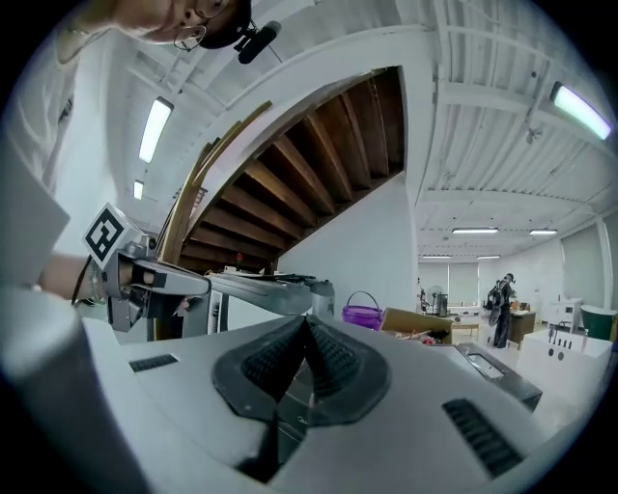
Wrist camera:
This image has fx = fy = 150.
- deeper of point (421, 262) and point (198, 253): point (421, 262)
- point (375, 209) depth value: 5.5 feet
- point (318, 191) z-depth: 4.6 feet
